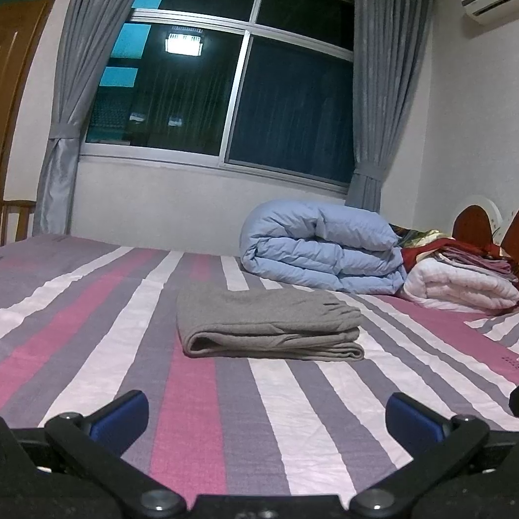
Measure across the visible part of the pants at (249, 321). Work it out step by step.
Actual span ≈ 29.4 cm
Opposite edges: (176, 320), (361, 325)
Span in the image = √((361 - 176)² + (325 - 320)²) = 185 px
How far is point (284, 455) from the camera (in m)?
0.285
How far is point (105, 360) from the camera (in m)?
0.399
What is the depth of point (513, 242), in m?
1.272
